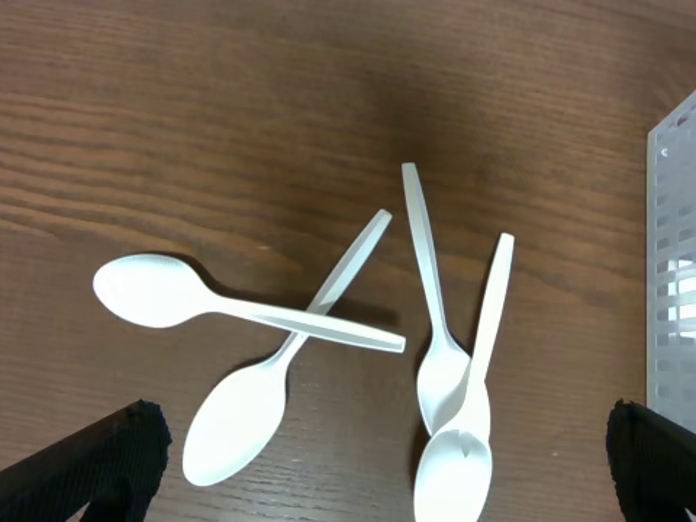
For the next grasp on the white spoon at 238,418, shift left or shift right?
left
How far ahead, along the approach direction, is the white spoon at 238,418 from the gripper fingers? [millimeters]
103 mm
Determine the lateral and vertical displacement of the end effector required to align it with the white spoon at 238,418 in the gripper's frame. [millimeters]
70 mm left, then 99 mm down
